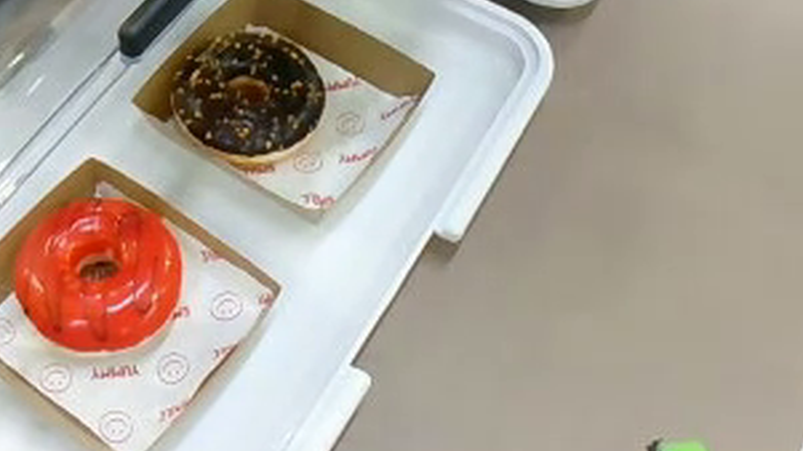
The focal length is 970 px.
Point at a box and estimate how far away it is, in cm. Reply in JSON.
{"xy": [260, 4], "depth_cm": 63.1}
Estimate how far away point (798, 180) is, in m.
0.607
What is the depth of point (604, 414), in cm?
51.9
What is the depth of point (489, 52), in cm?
63.0
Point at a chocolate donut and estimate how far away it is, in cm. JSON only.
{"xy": [249, 92], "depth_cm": 58.6}
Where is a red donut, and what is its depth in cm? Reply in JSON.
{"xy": [100, 265], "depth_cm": 51.8}
